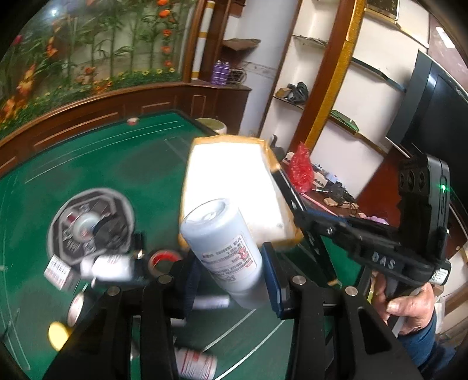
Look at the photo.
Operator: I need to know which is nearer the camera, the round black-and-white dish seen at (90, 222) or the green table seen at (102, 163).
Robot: The round black-and-white dish is closest.
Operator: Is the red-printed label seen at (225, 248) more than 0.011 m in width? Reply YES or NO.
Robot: YES
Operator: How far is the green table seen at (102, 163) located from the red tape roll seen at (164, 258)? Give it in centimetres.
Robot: The distance is about 31.0 cm.
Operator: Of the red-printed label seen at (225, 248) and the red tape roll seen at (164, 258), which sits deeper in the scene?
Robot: The red tape roll sits farther back.
